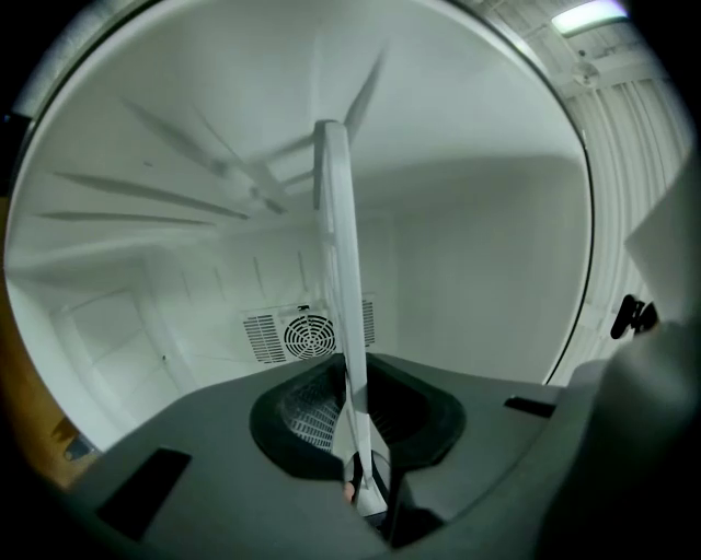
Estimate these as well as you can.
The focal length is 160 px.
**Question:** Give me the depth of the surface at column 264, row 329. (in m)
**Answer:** About 0.202 m from the camera.

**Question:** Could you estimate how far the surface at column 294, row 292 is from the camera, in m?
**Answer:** Around 0.197 m.

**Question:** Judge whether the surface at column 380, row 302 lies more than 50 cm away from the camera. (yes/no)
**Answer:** no

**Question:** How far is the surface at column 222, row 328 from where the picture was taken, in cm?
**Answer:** Its depth is about 20.2 cm.

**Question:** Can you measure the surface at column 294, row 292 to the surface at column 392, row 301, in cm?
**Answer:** They're about 13.9 cm apart.

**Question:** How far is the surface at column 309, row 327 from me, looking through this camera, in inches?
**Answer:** Looks like 8.2 in.

